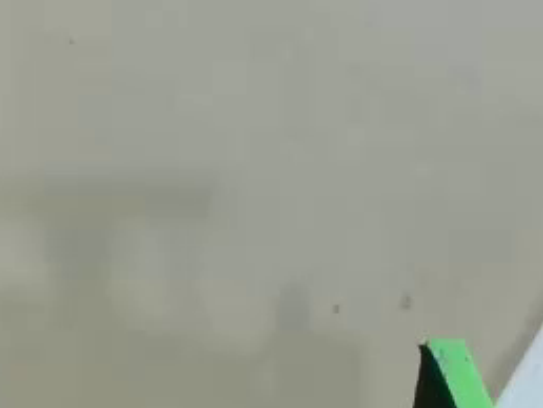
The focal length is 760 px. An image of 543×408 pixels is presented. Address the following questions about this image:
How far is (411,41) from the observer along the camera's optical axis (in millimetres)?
277

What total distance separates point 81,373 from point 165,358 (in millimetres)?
28

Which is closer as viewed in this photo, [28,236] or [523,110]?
[28,236]

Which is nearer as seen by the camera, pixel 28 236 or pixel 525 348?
pixel 28 236

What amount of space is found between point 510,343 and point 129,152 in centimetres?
15.8

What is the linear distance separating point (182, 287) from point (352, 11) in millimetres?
116

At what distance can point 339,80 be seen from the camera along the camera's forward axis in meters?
0.269

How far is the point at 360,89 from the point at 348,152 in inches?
0.92

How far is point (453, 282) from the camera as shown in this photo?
0.276 m

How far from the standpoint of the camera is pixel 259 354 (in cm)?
25.6

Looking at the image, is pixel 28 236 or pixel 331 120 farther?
pixel 331 120

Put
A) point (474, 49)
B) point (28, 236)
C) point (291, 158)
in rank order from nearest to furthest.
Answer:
1. point (28, 236)
2. point (291, 158)
3. point (474, 49)

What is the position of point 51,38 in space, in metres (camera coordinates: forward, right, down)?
(0.244, -0.073, -0.055)

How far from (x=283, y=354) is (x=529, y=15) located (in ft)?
0.540

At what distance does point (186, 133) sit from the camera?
0.254 meters

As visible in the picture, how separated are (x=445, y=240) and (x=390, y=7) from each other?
0.088 m

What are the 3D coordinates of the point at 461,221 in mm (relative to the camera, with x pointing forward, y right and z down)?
(278, 70, 7)

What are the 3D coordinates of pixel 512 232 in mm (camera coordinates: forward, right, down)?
(283, 92, 12)

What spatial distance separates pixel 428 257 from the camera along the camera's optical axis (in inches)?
10.77

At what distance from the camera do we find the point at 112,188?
247 millimetres

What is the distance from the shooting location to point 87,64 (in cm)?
24.7

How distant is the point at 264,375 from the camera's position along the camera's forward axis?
0.840 ft

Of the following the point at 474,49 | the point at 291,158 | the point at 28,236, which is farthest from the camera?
the point at 474,49
